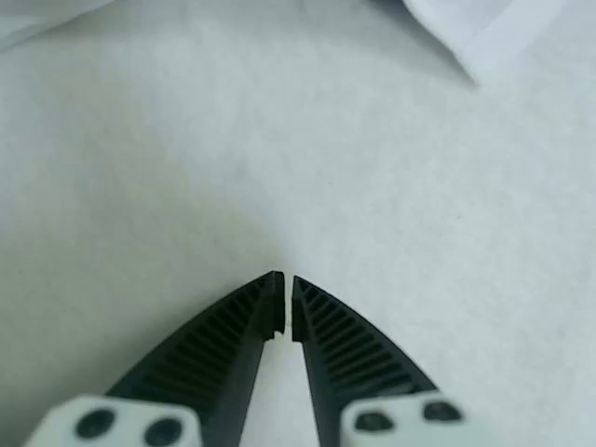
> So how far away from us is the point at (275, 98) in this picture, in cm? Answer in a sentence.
The camera is separated from the point at (275, 98) by 14 cm.
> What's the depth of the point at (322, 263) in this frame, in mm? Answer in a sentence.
Looking through the camera, the point at (322, 263) is about 141 mm away.
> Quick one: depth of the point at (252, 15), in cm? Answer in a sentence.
The point at (252, 15) sits 14 cm from the camera.
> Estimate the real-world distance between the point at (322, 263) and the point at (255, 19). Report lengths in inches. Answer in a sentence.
The 3D distance between the point at (322, 263) and the point at (255, 19) comes to 3 in.
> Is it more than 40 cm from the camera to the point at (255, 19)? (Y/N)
N.
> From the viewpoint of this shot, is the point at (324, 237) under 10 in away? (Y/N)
Y.
